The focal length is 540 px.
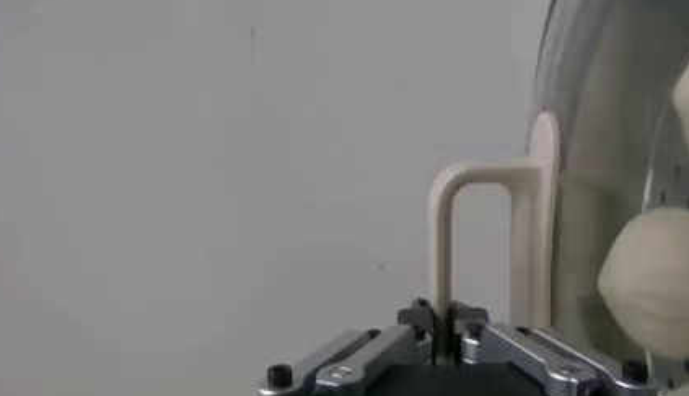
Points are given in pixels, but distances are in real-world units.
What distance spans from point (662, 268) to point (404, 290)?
31.6 centimetres

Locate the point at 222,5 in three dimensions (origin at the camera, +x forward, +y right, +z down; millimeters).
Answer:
(528, -115, -185)

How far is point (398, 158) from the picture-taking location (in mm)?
529

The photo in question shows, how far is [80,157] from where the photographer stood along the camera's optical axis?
0.559 meters

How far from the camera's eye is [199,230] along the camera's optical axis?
55.3 centimetres

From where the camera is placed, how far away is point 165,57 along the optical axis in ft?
1.770

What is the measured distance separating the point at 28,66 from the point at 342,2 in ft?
1.025

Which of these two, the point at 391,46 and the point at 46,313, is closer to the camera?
the point at 391,46

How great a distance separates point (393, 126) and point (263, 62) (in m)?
0.140

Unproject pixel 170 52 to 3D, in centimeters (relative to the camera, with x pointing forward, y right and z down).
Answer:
(53.8, -16.6, -14.0)

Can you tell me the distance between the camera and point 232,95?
536mm

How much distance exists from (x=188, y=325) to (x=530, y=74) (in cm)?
42.5

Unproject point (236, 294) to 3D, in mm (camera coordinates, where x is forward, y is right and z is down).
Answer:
(555, -105, 96)

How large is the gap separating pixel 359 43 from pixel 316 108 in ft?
0.249

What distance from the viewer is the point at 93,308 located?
57.3 cm

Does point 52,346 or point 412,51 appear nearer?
point 412,51

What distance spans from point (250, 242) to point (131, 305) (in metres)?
0.137

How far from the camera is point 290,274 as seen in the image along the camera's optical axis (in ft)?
1.800

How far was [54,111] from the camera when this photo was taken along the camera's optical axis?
55.8cm

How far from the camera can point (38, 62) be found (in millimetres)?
556

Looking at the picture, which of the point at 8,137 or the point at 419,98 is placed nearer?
the point at 419,98
